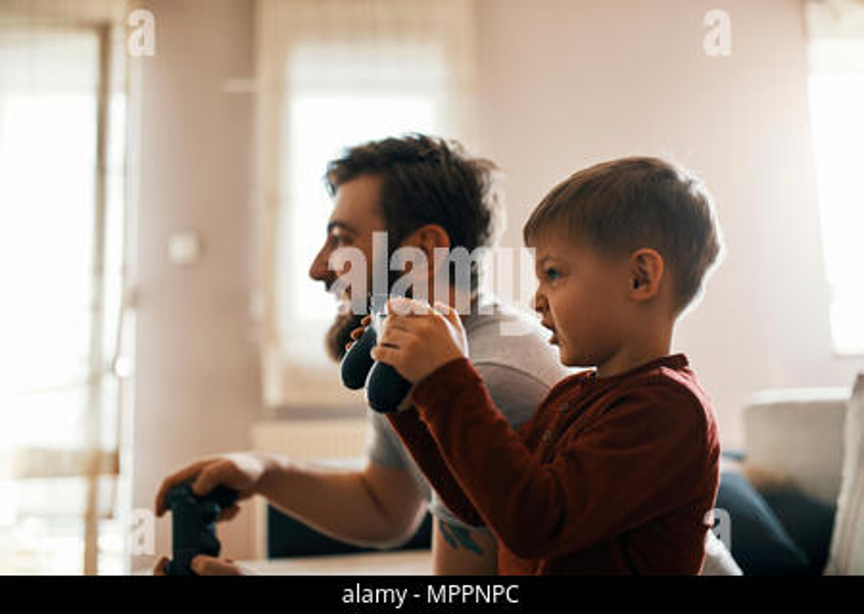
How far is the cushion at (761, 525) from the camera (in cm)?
124.8
